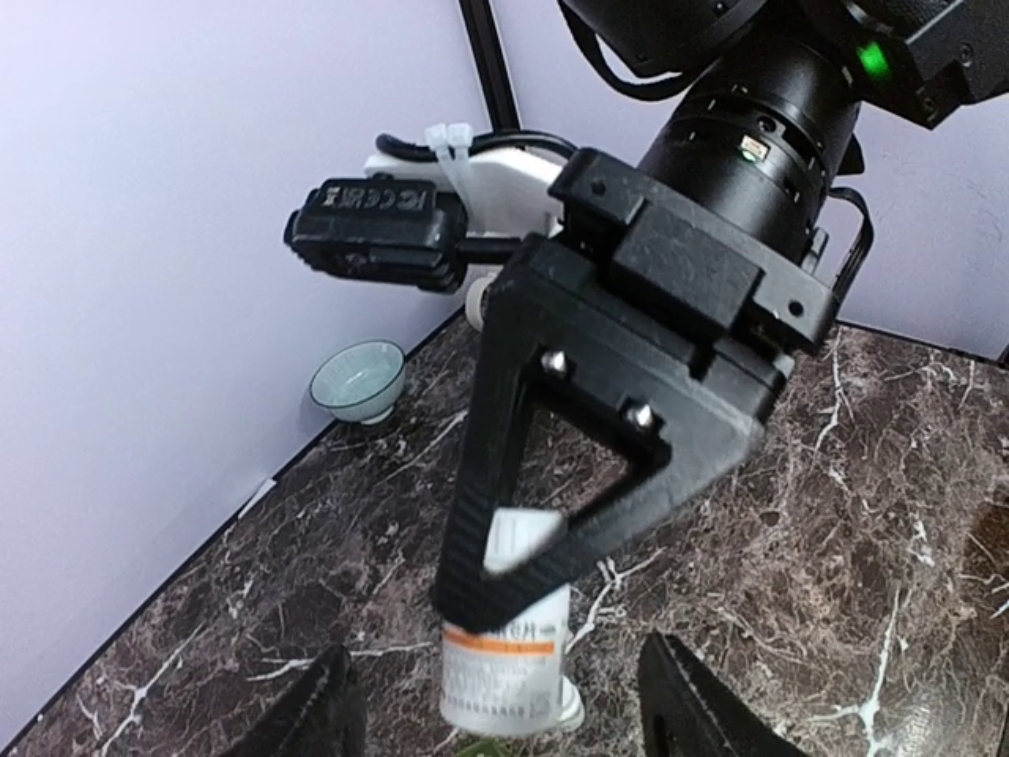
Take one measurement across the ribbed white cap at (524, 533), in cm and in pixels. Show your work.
Real size ≈ 1.1 cm
Opposite edges: (522, 560), (526, 509)
Apparent size = √((526 - 522)² + (560 - 509)²) = 51 px
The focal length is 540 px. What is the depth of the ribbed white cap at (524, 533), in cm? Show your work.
Distance from the camera = focal length · real size / apparent size = 540 · 1.1 / 51 = 11.6 cm
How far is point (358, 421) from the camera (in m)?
0.61
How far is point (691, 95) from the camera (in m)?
0.14
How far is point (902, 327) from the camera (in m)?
0.55
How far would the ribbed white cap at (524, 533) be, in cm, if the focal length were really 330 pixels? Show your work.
Distance from the camera = focal length · real size / apparent size = 330 · 1.1 / 51 = 7.1 cm
